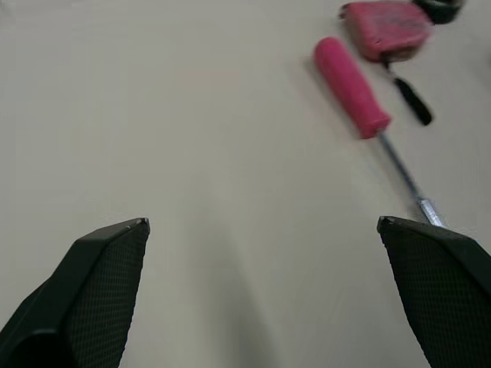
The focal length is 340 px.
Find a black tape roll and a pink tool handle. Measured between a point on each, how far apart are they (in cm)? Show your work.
Black tape roll: at (442, 3), depth ≈ 27.7 cm
Pink tool handle: at (341, 72), depth ≈ 23.4 cm
Offset in the image plane ≈ 12.2 cm
Depth offset = 27.7 - 23.4 = 4.3 cm
Total distance = √(offset in the image plane² + depth offset²) = √(12.2² + 4.3²) = 12.9 cm
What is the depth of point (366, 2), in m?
0.27
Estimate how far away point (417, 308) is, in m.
0.08
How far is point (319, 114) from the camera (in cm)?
23.1
